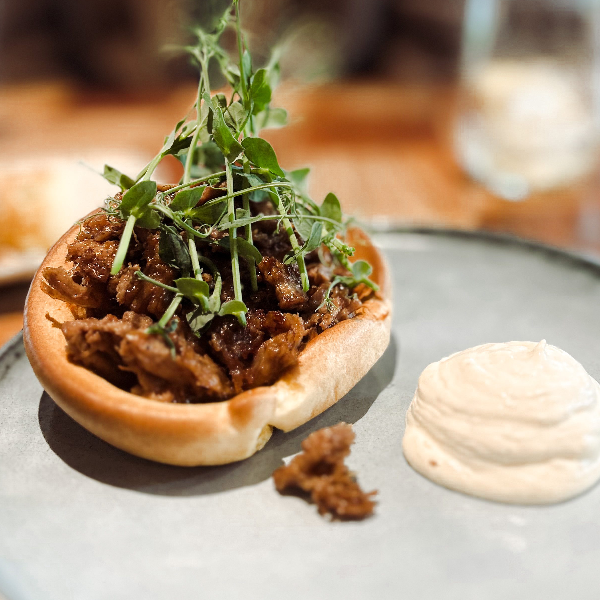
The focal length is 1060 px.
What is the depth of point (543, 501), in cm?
26.0
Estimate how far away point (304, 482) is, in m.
0.264
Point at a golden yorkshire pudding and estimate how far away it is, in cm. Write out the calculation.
Location: (208, 417)
Edge pixels: (48, 390), (373, 363)
Apparent span = sqrt((373 - 48)**2 + (390 - 363)**2) = 326 px
True span ~ 8.5 cm
Depth = focal length * true span / apparent span = 1060 * 8.5 / 326 = 27.6 cm
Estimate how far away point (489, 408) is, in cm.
27.4
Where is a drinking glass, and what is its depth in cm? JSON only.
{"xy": [535, 74], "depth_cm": 49.6}
